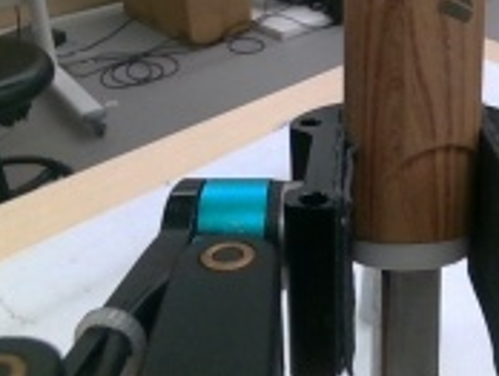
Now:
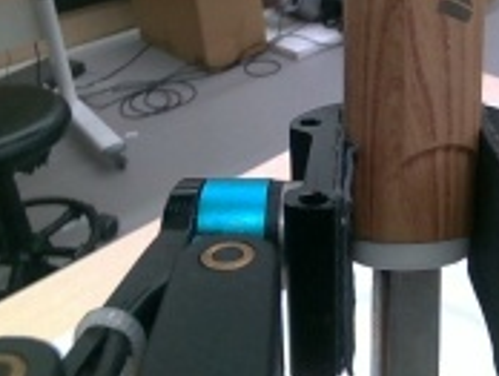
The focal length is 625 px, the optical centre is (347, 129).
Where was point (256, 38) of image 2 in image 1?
[241, 16]
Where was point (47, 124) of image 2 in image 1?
[28, 77]
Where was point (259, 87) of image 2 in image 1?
[242, 64]
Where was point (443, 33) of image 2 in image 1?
moved
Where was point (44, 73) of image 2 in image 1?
[25, 38]
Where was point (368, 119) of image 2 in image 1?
on the gripper
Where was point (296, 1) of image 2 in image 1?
out of view
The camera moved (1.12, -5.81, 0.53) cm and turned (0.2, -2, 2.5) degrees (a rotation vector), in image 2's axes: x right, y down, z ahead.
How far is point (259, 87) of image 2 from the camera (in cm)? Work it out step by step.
Same point in image 1: (242, 64)
Lens distortion: small
Corrected for the turn = (242, 64) rotated by (-0.2, 2, -2.5) degrees = (262, 71)
Disparity in y = 71 - 87 = -16 px
Pixels from centre = 71 - 129 = -58 px
Depth = (focal length · move down - pixels from centre · move ahead) / disparity = (625 · (-5.81) - (-58) · 0.53) / (-16) = (-3631.25 - (-30.74)) / (-16) = -3600.51 / (-16) = 225.0 cm
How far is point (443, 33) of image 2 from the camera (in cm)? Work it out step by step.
Same point in image 1: it moved, so can't triangulate
Depth by eye ≈ 8.9 cm
